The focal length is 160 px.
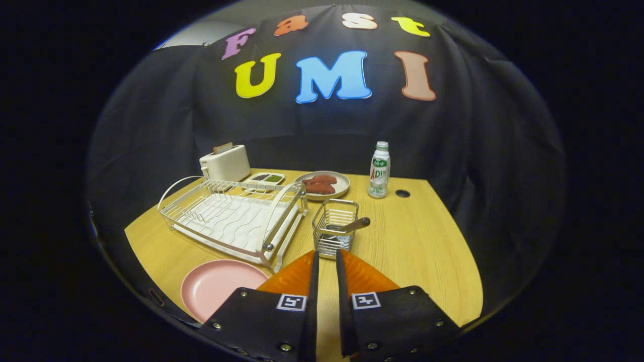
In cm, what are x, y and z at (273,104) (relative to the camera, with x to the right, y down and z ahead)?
(-25.5, -45.7, 66.9)

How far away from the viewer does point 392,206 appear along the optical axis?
45.7cm

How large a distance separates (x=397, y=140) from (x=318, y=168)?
379 millimetres

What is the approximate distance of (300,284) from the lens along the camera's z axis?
0.085m

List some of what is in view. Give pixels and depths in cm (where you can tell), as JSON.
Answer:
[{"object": "wire basket", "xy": [333, 235]}, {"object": "dish rack", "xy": [231, 215], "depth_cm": 41.0}, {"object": "small dish", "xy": [266, 178], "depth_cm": 67.2}, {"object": "light wooden table", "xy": [417, 241], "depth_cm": 31.3}, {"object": "toaster", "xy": [225, 162], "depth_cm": 55.5}, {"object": "pink plate", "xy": [219, 289], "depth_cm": 19.0}]

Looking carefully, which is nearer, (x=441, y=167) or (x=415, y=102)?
(x=415, y=102)

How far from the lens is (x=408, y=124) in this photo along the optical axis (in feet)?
1.840

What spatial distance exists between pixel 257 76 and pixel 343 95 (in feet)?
1.630

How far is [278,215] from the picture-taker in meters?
0.420

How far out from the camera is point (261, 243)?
0.222 meters

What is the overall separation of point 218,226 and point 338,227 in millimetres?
317

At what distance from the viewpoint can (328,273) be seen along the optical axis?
0.258m

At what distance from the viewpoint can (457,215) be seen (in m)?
0.661

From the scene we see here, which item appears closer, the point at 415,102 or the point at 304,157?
the point at 415,102

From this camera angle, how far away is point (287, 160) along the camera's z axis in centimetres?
77.7

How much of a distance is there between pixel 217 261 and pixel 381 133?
2.298 feet

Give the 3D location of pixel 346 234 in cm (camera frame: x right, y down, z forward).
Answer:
(2.9, 8.1, 23.9)

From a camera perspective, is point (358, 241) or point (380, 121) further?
point (380, 121)
